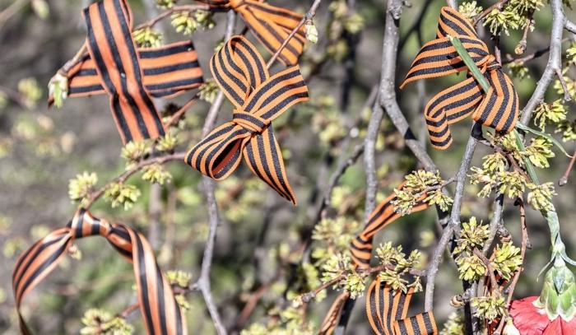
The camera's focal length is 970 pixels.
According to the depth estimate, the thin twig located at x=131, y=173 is 83 cm from the camera.
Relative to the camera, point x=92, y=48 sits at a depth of 81 cm.
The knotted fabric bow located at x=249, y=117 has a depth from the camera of 75 cm.
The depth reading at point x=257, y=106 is 75 cm.
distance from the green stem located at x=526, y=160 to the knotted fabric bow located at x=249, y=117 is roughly 21 cm
